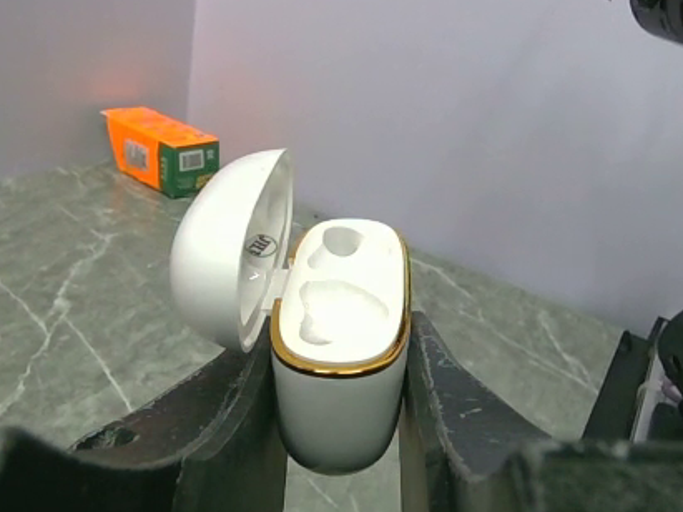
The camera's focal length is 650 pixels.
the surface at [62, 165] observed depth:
85.8 centimetres
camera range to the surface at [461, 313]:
67.2 centimetres
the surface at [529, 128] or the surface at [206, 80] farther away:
the surface at [206, 80]
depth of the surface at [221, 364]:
10.8 centimetres
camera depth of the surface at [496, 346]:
62.4 centimetres
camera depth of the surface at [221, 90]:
94.4 centimetres
